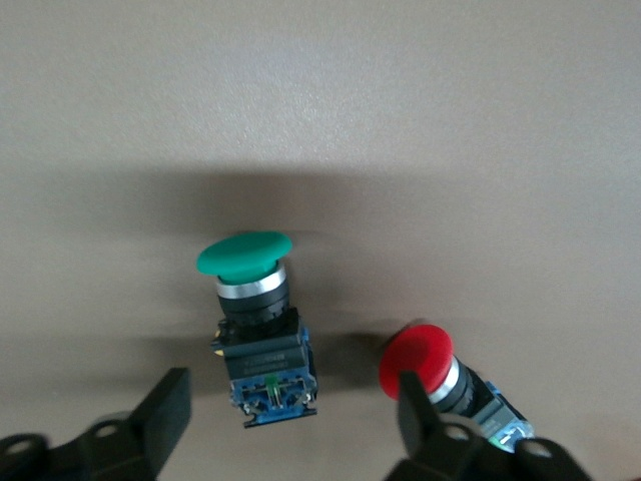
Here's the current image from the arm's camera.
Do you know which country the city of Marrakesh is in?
Morocco
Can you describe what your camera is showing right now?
Two push-button switches, one with a green cap and one with a red cap, lie on a plain pale surface, with the black gripper fingers visible along the bottom edge.
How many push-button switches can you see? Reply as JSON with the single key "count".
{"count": 2}
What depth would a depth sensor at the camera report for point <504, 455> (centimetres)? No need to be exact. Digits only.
10
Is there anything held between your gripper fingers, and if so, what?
No, nothing is held between them.
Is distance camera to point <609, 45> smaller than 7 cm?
No.
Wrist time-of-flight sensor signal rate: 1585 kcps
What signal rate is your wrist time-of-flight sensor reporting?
1585 kcps
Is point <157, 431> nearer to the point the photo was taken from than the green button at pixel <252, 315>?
Yes.
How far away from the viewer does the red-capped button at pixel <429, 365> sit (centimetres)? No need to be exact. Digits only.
17
